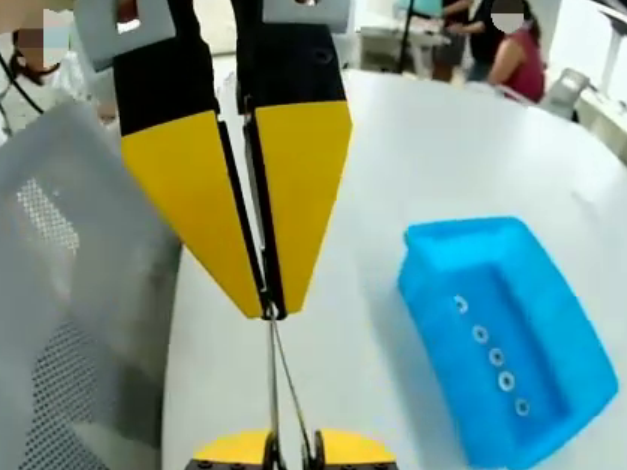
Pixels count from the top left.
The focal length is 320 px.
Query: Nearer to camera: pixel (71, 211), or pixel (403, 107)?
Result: Pixel (71, 211).
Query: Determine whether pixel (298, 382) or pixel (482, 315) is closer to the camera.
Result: Pixel (298, 382).
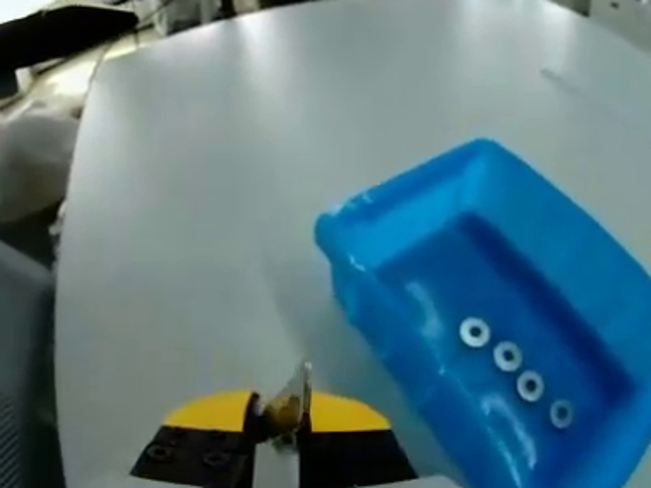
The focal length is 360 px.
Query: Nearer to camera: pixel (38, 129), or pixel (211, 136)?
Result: Pixel (211, 136).
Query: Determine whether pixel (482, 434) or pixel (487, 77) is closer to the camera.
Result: Pixel (482, 434).
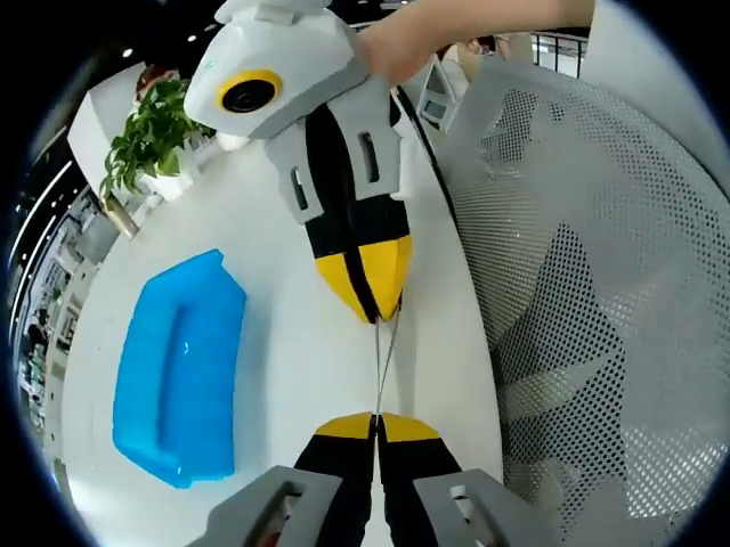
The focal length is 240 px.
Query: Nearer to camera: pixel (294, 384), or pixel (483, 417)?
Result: Pixel (483, 417).
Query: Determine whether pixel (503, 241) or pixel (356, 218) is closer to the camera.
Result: Pixel (356, 218).
